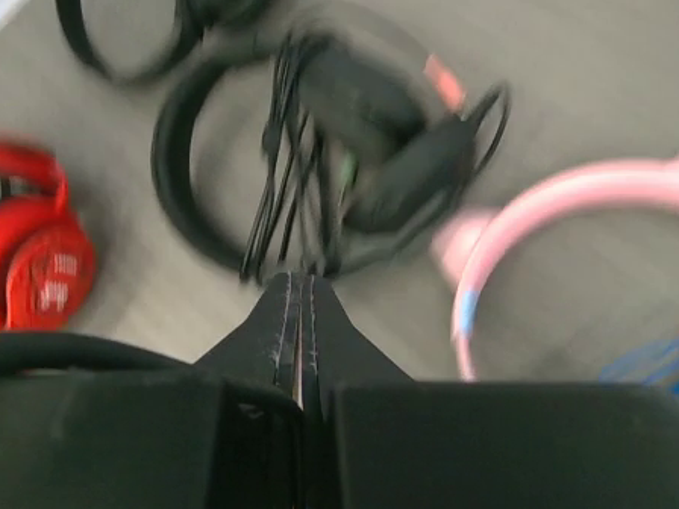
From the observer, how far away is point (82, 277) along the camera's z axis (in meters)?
0.356

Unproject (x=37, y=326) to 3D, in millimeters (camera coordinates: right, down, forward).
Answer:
(-175, 42, 338)

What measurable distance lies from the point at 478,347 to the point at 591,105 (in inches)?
6.19

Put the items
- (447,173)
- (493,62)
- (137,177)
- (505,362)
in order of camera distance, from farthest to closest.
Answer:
1. (137,177)
2. (493,62)
3. (505,362)
4. (447,173)

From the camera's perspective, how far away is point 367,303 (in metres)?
0.349

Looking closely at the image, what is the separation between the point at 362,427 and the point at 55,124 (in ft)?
1.494

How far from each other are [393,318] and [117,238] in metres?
0.192

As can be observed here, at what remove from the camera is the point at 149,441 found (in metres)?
0.033

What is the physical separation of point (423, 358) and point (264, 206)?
12.9 cm

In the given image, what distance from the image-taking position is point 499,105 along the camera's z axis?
357 millimetres

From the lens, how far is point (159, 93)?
1.346 feet

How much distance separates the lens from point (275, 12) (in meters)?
0.404

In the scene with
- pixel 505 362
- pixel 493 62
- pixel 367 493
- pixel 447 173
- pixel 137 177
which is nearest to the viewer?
pixel 367 493

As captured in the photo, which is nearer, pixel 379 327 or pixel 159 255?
pixel 379 327

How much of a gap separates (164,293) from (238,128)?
0.119 meters

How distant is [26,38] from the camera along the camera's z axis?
44.9 cm

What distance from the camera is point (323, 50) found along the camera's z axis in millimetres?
317

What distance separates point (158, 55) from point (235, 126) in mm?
70

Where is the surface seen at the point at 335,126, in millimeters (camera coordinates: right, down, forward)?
(-2, -69, 315)

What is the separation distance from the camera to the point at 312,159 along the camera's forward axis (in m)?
0.369

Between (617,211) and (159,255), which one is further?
(159,255)

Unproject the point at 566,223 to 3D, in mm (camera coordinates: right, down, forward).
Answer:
(126, -18, 336)

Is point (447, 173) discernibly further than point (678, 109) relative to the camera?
No
